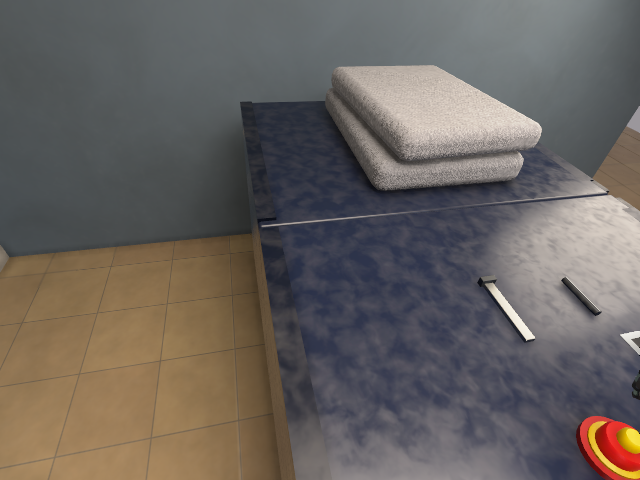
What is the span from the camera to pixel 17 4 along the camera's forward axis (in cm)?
133.8

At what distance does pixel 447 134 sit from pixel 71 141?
5.599 feet

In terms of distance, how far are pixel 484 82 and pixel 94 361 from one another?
95.04 inches

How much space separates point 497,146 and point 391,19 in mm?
986

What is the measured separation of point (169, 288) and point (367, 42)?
1.610 metres

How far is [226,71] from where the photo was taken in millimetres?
1646

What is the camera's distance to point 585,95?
2171mm

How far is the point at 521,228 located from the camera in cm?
98.1

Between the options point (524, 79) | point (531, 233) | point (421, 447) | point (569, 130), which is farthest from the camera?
point (569, 130)

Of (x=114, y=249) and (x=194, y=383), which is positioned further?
(x=114, y=249)

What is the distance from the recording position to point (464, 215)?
1012mm

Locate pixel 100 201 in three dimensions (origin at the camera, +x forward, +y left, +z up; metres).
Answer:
(1.931, 1.192, 0.209)

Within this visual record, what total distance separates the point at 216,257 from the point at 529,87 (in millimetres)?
2076

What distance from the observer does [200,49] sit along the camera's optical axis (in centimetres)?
156.5

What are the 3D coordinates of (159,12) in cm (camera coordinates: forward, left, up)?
(144.8, 65.4, 92.6)

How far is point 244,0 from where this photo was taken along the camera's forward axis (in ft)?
4.868

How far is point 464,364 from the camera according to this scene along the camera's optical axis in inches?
25.89

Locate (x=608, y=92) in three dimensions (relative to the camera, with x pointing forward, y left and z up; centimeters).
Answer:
(219.4, -178.1, 91.0)

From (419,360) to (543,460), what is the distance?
22.6 centimetres

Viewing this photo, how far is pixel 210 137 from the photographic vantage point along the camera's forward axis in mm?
1832

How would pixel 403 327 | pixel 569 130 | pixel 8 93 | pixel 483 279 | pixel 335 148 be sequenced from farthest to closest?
1. pixel 569 130
2. pixel 8 93
3. pixel 335 148
4. pixel 483 279
5. pixel 403 327

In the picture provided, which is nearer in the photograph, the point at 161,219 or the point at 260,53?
the point at 260,53

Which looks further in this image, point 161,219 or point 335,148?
point 161,219
